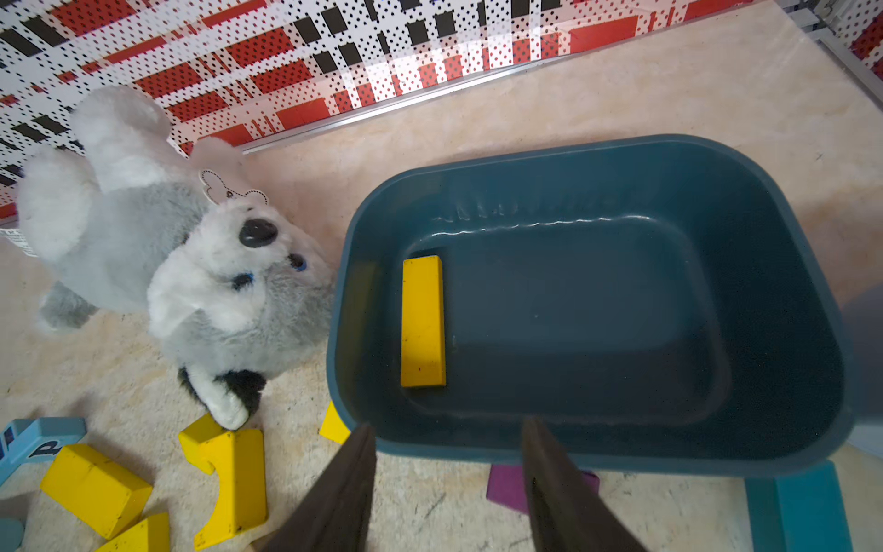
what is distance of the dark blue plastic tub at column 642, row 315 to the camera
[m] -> That's 0.205 m.
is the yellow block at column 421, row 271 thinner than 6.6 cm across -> yes
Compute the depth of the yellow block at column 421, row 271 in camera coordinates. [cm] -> Looks like 23.9 cm.
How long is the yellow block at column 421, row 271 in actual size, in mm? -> 89 mm or so.
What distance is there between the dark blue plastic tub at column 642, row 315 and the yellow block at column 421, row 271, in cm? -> They're about 15.5 cm apart.
